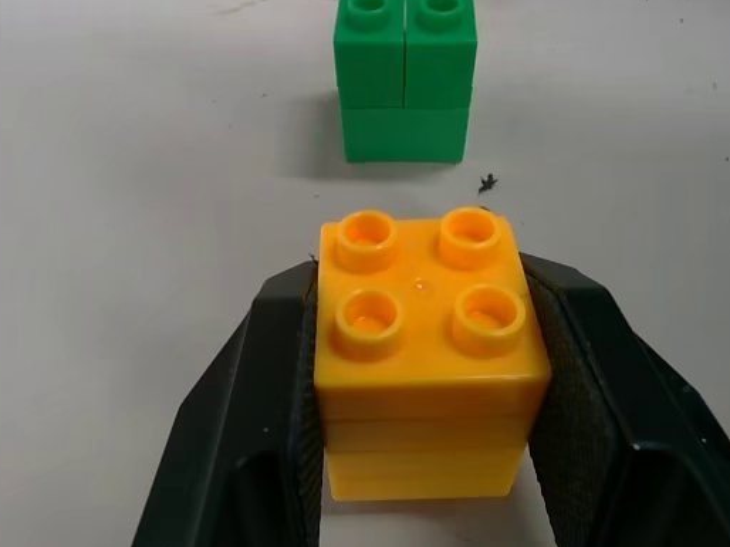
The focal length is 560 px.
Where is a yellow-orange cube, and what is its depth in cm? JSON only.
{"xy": [423, 354], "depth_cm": 7.4}
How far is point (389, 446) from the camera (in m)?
0.083
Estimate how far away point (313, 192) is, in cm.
15.9
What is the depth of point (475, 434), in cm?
8.0
